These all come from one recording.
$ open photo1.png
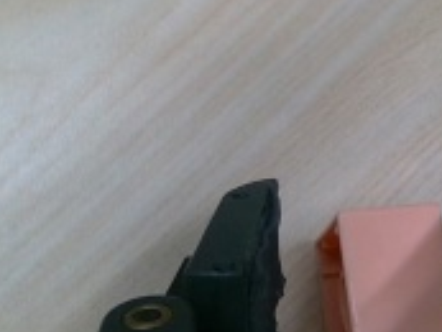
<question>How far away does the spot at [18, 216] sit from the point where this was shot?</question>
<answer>131 millimetres.</answer>
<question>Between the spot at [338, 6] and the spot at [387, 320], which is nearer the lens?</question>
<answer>The spot at [387, 320].</answer>
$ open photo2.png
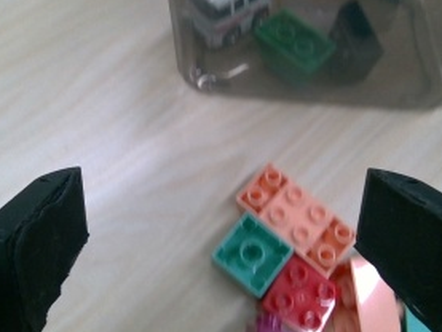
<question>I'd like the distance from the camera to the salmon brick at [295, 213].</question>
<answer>198 millimetres.</answer>
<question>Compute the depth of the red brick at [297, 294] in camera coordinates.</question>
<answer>180 millimetres.</answer>
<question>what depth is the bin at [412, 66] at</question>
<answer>269 millimetres.</answer>
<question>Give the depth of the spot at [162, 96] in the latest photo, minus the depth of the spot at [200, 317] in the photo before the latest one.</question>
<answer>169 millimetres.</answer>
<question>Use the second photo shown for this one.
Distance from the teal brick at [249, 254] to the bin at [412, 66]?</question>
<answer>193 millimetres.</answer>
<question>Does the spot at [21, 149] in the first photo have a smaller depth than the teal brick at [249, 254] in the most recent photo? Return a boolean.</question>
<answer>True</answer>
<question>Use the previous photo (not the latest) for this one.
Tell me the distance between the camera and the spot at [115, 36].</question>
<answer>143 millimetres.</answer>
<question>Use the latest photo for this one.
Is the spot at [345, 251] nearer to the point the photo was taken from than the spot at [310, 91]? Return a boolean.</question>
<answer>True</answer>
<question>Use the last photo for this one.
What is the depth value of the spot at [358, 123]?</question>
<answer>250 millimetres.</answer>
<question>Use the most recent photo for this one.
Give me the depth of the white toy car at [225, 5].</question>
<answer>234 millimetres.</answer>
